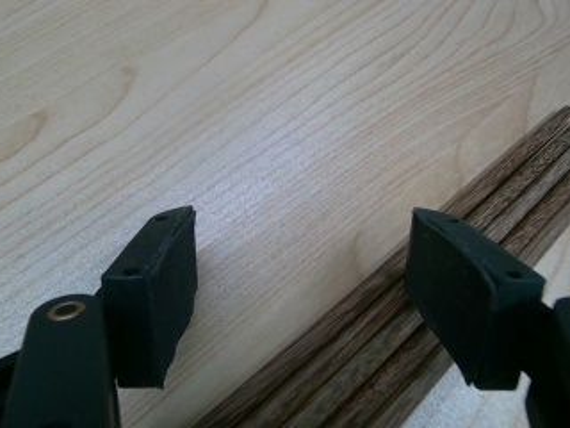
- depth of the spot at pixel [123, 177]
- Around 11.6 cm.
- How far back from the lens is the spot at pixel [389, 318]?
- It's 10.6 cm away.
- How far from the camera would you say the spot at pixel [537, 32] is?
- Around 17.1 cm.
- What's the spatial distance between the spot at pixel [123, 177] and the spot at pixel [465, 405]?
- Around 11.6 cm.
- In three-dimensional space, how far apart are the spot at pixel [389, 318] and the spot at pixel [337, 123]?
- It's about 6.7 cm.
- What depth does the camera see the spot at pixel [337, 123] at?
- Looks like 13.6 cm.
